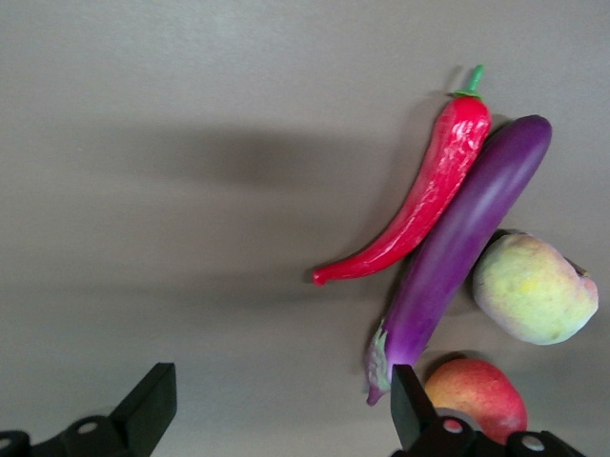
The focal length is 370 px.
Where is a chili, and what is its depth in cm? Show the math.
Position in the image: (410, 205)
Endpoints: (349, 278), (486, 107)
Size in the image = √((486 − 349)² + (278 − 107)²) = 219 px
True size ≈ 13.9 cm
Distance from the camera = focal length × true size ÷ size in the image = 370 × 13.9 ÷ 219 = 23.5 cm
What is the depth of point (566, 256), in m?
0.302
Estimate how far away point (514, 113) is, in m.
0.248
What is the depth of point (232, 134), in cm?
22.2
